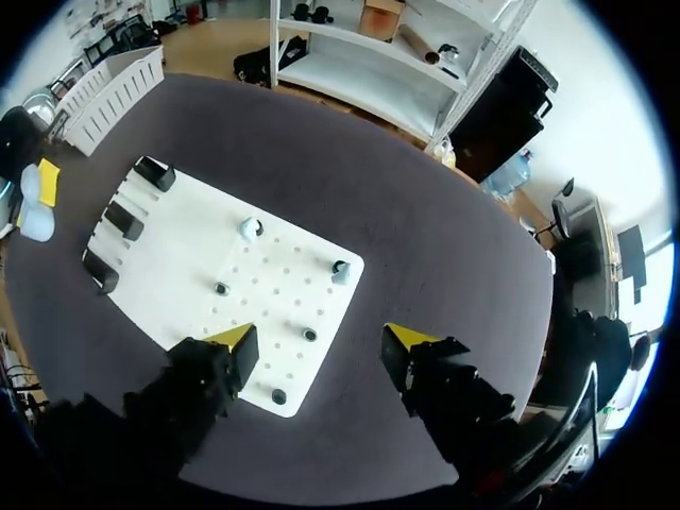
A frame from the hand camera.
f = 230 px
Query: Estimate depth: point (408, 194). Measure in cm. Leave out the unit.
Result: 24.0
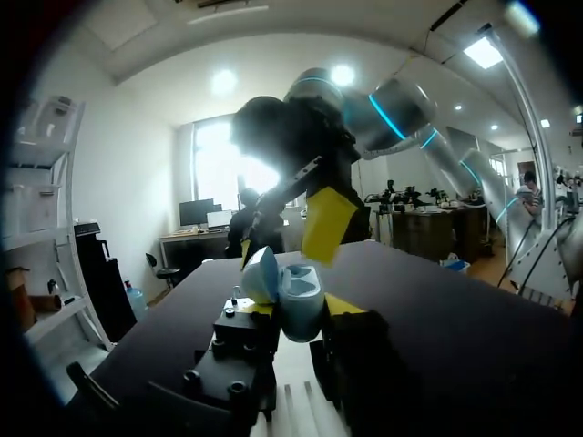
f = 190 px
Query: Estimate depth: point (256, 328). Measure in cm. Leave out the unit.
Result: 7.3
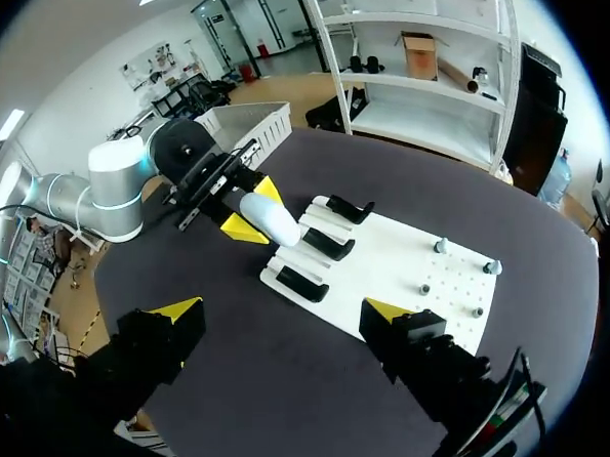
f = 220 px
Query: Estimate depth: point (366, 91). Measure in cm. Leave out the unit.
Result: 160.5
